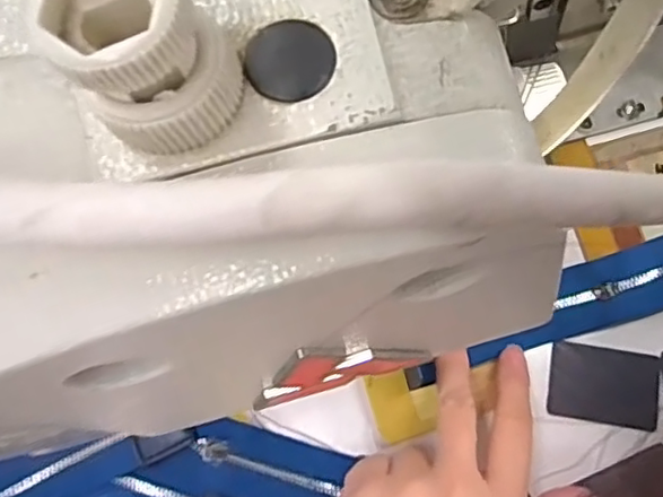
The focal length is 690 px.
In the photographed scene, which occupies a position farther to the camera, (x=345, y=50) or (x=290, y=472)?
(x=290, y=472)

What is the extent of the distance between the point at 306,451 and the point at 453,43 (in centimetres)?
27.3

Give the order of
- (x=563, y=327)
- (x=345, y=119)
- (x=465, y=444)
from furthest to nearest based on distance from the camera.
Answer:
(x=563, y=327) > (x=465, y=444) > (x=345, y=119)

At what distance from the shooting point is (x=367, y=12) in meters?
0.098

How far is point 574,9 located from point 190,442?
0.279 metres

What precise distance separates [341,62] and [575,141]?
0.918 ft

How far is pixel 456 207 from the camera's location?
0.267 ft

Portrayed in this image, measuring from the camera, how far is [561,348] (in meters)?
0.330

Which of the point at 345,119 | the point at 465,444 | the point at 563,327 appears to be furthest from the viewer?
the point at 563,327

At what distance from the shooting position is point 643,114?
340mm

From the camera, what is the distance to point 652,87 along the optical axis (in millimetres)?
342

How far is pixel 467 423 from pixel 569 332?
75 millimetres

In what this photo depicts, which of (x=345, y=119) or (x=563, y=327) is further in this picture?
(x=563, y=327)

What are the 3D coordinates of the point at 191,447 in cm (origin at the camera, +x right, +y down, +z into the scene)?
(-6.2, 9.0, 33.7)

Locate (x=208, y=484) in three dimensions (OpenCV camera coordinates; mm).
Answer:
(-54, 107, 337)

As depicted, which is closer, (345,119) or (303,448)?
(345,119)

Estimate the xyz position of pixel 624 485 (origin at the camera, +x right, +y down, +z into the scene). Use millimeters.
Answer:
(133, 107, 308)

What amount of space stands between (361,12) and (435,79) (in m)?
0.014

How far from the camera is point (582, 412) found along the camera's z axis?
0.323m

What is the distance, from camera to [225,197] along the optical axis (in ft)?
0.266

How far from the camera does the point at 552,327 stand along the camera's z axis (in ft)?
1.078

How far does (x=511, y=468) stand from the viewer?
28.3 centimetres
